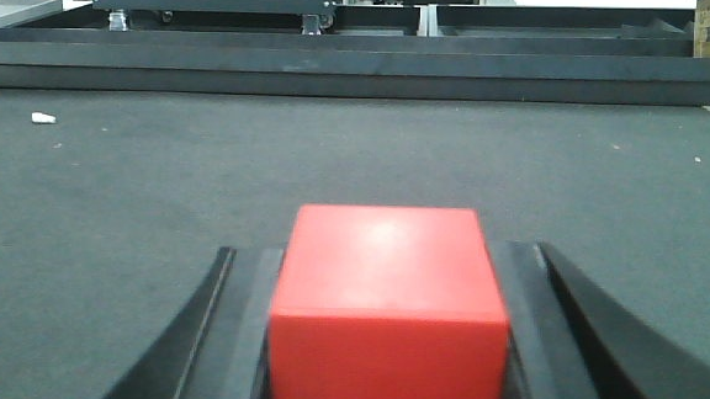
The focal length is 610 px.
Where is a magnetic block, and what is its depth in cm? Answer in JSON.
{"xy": [383, 336], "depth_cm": 8.4}
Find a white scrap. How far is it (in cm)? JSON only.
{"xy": [42, 118], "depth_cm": 87.3}
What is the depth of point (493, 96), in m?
0.960
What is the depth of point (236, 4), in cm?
160.6
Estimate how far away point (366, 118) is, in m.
0.893
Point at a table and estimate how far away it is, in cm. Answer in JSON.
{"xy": [623, 176], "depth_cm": 71.9}
